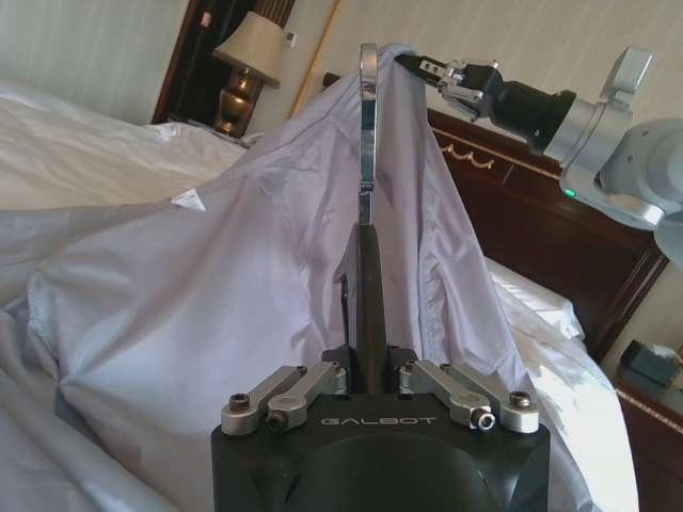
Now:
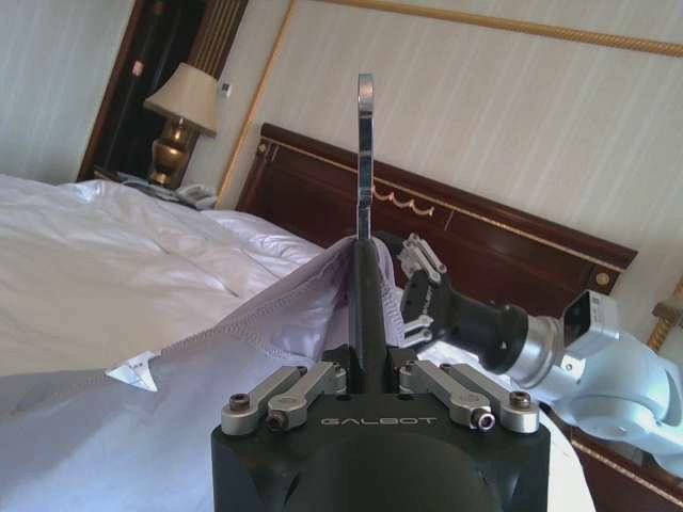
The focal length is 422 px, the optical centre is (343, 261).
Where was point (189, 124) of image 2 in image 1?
[254, 73]
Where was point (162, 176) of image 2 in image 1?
[228, 124]
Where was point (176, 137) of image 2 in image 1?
[242, 86]
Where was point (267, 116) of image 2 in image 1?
[330, 66]
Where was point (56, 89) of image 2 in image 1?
[132, 39]
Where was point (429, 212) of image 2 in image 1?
[488, 165]
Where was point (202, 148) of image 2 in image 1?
[265, 98]
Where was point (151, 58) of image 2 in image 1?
[219, 8]
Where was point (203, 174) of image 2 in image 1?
[266, 124]
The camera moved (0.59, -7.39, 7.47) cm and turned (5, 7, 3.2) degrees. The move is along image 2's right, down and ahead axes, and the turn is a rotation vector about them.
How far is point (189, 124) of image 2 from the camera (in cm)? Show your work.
Match in image 1: (254, 73)
Lens distortion: small
Corrected for the turn = (254, 73) rotated by (-5, -7, -3.2) degrees = (193, 117)
Shift in y = 117 − 124 = -7 px, too small to triangulate
Estimated depth ≈ 252.2 cm
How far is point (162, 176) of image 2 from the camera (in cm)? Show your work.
Match in image 1: (228, 124)
Lens distortion: small
Corrected for the turn = (228, 124) rotated by (-5, -7, -3.2) degrees = (167, 167)
Shift in y = 167 − 176 = -9 px, too small to triangulate
Estimated depth ≈ 258.9 cm
